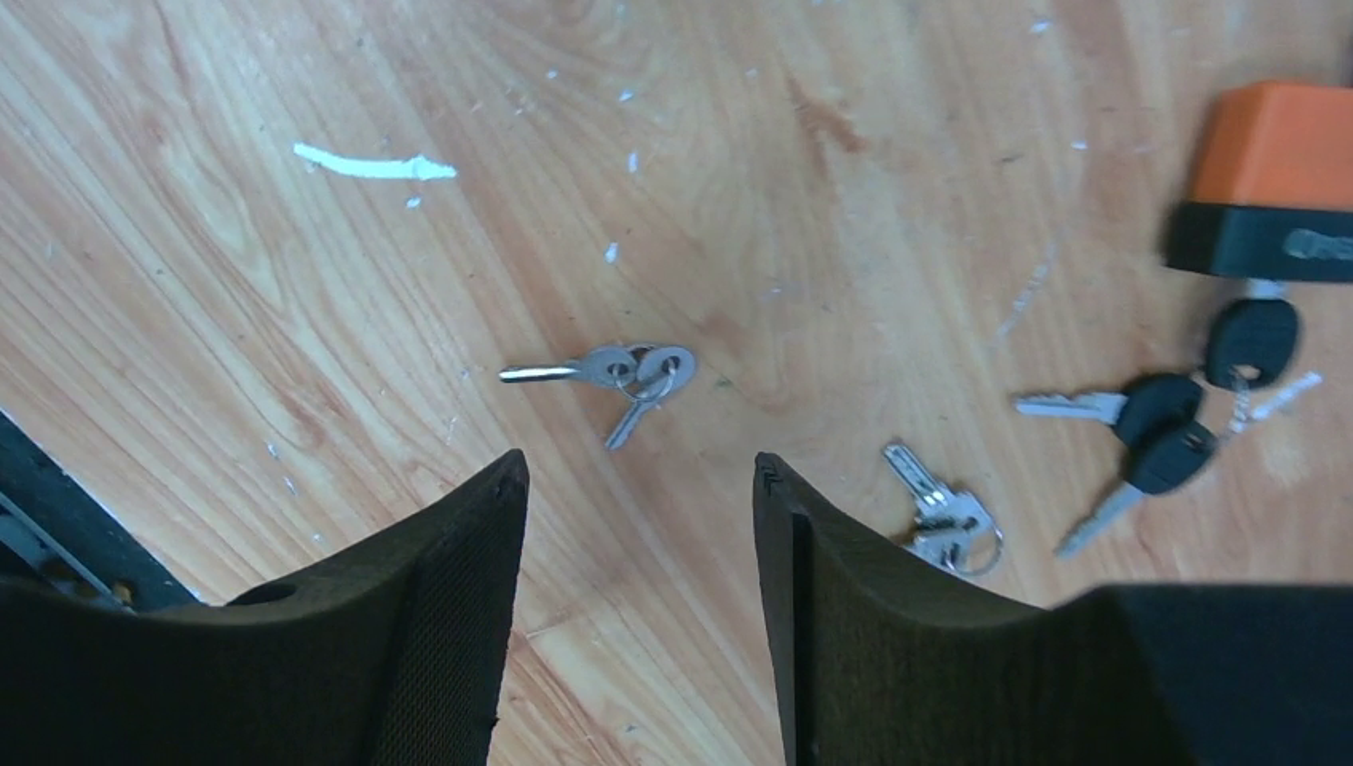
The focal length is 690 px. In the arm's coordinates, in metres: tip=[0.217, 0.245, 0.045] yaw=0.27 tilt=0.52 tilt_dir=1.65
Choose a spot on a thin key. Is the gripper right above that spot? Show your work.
Thin key: pixel (608, 367)
Spot straight below the gripper: (634, 416)
Gap right in the image ~ -0.006 m
Gap up in the image ~ 0.013 m
Image right, in the arm's axes = (cos(yaw), sin(yaw)) = (cos(0.27), sin(0.27)) = (0.964, 0.267)
Image up, in the arm's axes = (-sin(yaw), cos(yaw)) = (-0.267, 0.964)
Move = gap right * image right + gap up * image up = -0.006 * (0.964, 0.267) + 0.013 * (-0.267, 0.964) = (-0.009, 0.011) m
Target = tip + move = (0.217, 0.245) + (-0.009, 0.011) = (0.208, 0.256) m
Length of the move = sqrt((-0.009)**2 + 0.011**2) = 0.014 m
Lined up (within 0.02 m)? 0.014 < 0.02, so yes
